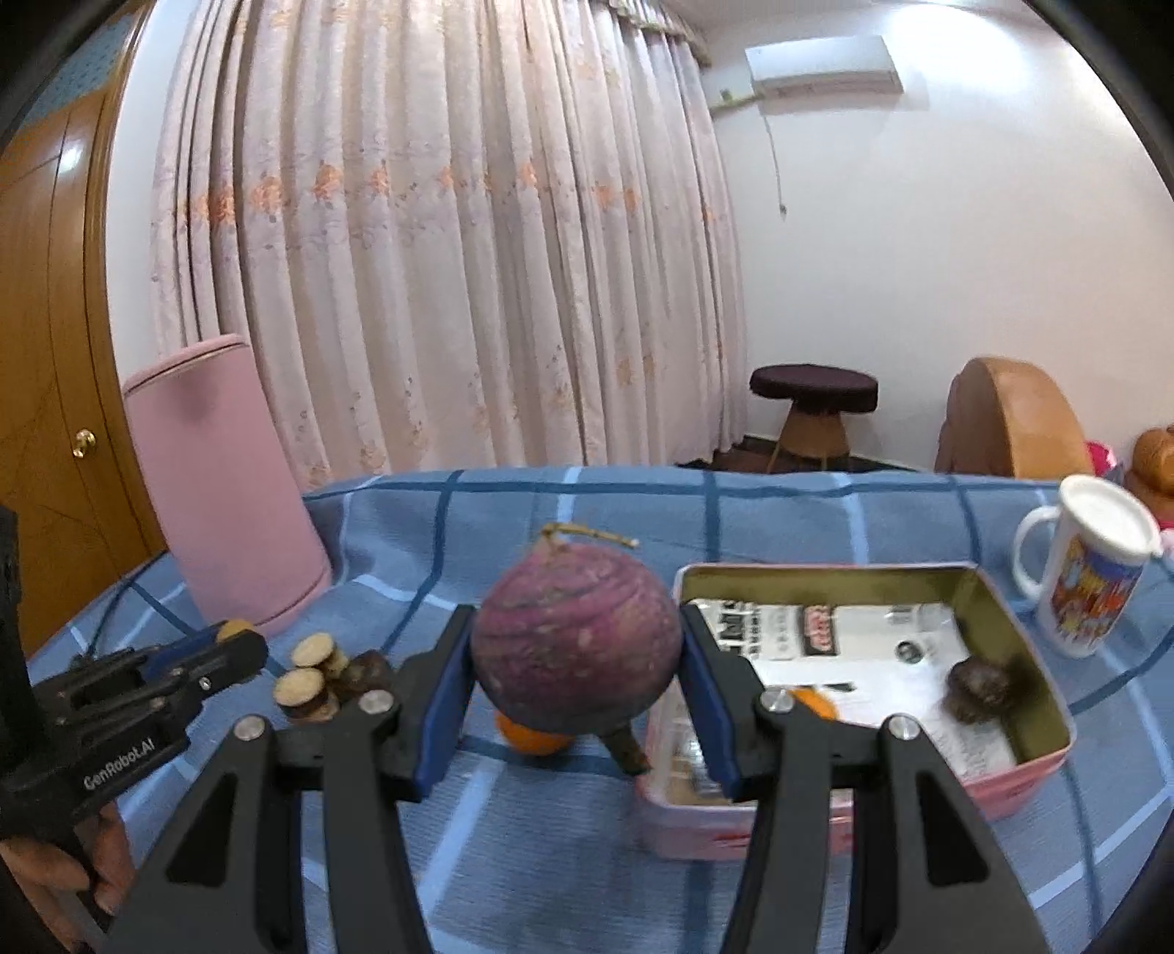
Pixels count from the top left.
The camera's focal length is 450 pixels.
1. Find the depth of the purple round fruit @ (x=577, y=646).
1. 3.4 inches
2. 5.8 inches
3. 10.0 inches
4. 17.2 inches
1
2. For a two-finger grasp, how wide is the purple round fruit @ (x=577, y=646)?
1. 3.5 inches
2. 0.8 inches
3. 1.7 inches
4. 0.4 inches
3
